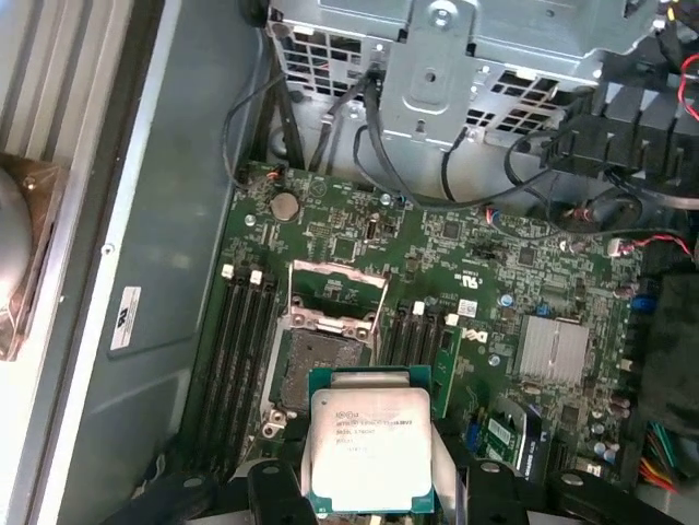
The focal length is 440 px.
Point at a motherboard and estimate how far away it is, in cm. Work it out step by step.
Pixel: (335, 276)
Edge pixels: (204, 317), (624, 336)
Size in the image = √((624 − 204)² + (336 − 317)²) = 420 px
Physical size ≈ 30.6 cm
Distance from the camera = focal length × physical size / size in the image = 440 × 30.6 / 420 = 32.1 cm
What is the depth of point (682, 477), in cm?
26.6
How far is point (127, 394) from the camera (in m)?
0.225
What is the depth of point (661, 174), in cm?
24.6
